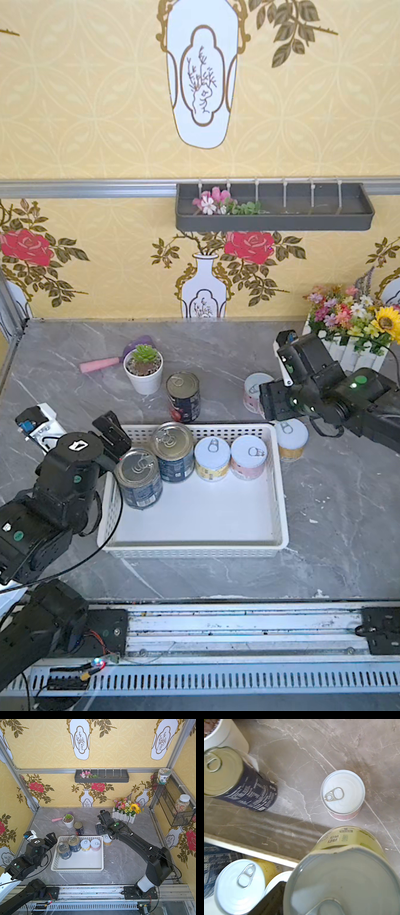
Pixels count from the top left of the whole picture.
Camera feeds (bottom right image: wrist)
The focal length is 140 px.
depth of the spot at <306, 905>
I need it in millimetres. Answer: 76 millimetres
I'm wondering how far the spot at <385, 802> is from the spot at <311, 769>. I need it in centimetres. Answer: 17.8 centimetres
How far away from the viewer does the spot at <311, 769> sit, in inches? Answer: 12.7 inches
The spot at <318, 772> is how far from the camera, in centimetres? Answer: 31.7 centimetres
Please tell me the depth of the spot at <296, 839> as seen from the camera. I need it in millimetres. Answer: 305 millimetres
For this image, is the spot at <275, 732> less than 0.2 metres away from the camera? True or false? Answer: False
